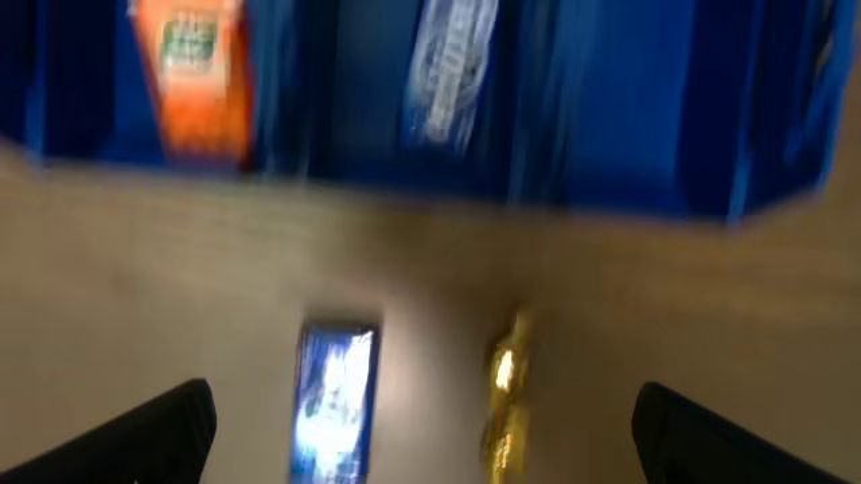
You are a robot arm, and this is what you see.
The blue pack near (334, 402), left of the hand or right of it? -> Left
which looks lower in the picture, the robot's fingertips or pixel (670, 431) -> Pixel (670, 431)
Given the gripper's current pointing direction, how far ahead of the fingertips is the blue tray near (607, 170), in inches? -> 6.0 in
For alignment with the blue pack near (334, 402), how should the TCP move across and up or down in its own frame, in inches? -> Left by 1.8 in / down by 3.5 in
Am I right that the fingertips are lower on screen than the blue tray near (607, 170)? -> Yes
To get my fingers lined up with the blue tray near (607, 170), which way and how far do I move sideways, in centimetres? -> Right by 9.1 cm
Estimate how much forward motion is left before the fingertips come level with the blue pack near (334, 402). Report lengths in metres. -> 0.073 m
